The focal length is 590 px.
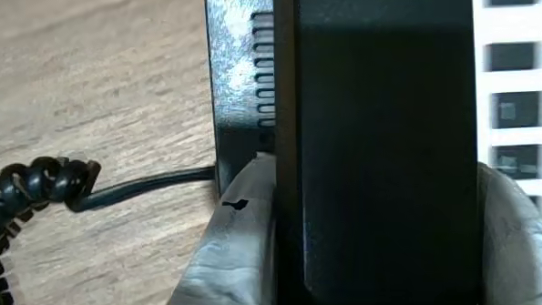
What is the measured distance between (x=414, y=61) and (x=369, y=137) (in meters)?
0.015

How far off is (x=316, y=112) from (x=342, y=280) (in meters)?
0.029

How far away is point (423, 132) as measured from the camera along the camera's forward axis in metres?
0.100

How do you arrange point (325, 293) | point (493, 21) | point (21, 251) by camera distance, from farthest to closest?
1. point (21, 251)
2. point (493, 21)
3. point (325, 293)

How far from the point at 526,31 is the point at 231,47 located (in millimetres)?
87

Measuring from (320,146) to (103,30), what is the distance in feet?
0.487

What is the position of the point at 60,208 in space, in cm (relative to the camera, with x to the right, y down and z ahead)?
(-7.7, 2.1, 22.3)

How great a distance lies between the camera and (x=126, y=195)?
0.223m

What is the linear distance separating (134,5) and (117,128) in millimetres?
45

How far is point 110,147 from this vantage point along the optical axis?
0.736ft

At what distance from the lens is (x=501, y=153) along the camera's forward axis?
6.91 inches

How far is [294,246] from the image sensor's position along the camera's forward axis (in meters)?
0.096

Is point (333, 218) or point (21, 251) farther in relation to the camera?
point (21, 251)

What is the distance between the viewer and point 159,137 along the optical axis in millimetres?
224

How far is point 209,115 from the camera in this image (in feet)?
0.730

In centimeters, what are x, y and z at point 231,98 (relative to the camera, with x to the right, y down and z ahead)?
(-1.0, -1.4, 15.8)

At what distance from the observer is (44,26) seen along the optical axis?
8.90 inches

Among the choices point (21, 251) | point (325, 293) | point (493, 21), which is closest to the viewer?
point (325, 293)

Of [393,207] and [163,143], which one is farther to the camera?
[163,143]

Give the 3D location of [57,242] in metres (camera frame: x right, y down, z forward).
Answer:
(-0.078, 0.034, 0.222)

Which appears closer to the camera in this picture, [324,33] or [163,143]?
[324,33]

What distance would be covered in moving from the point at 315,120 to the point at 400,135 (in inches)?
0.58

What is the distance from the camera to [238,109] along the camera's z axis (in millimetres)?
158
